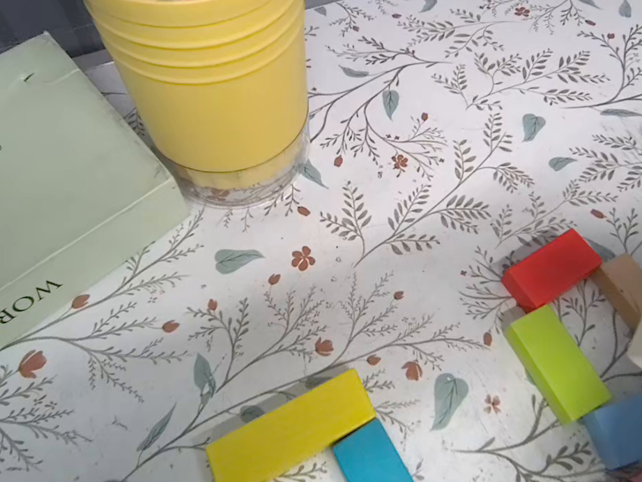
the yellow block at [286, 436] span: 8.9 cm
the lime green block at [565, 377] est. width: 3.4 cm
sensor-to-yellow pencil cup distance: 22.9 cm
